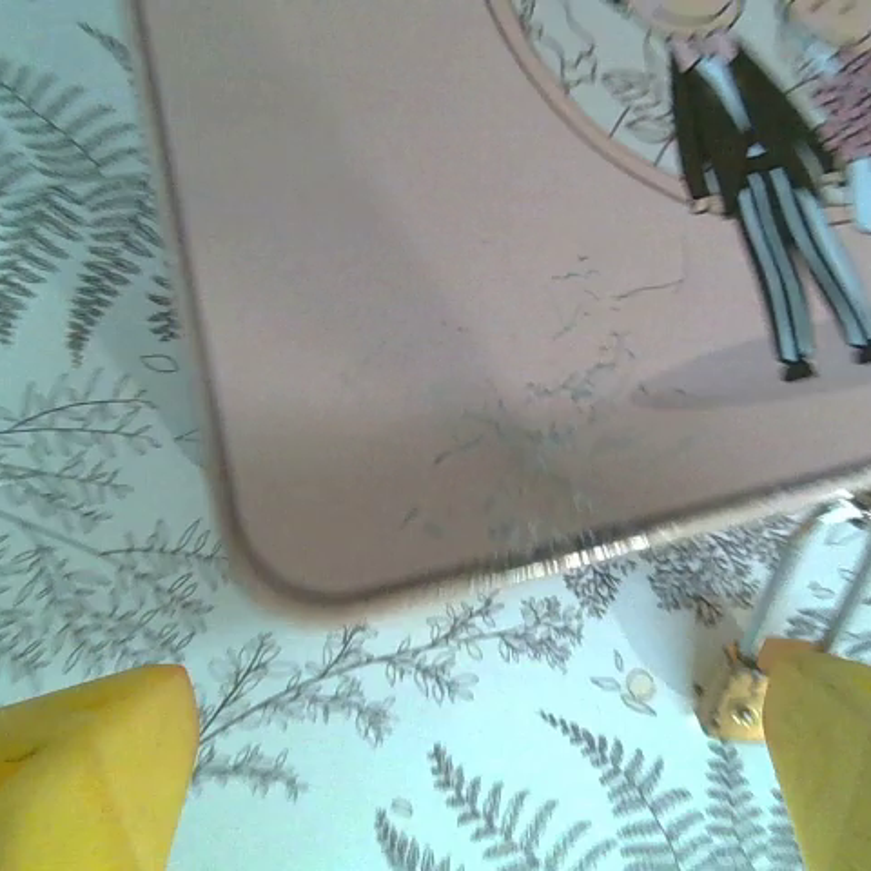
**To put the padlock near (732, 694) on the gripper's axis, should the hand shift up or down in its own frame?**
down

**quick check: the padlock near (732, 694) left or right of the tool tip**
right

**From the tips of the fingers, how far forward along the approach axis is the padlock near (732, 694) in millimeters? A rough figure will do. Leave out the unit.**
59

